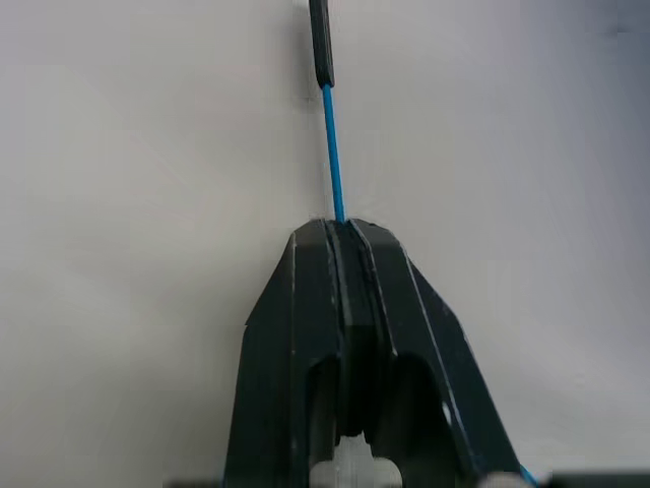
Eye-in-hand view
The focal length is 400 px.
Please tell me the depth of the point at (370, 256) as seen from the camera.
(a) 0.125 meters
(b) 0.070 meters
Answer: (b) 0.070 meters
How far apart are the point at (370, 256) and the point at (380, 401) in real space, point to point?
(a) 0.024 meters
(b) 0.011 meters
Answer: (a) 0.024 meters
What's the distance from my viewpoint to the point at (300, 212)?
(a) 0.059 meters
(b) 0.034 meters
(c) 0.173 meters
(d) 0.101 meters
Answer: (d) 0.101 meters
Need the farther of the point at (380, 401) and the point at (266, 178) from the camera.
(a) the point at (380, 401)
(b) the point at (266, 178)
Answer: (b) the point at (266, 178)
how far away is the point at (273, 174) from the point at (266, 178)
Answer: 0.002 meters
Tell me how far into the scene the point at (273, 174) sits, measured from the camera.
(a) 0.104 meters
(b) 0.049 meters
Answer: (a) 0.104 meters
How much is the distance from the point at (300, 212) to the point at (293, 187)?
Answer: 0.007 meters
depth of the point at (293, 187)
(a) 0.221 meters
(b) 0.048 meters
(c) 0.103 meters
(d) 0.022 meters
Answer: (c) 0.103 meters
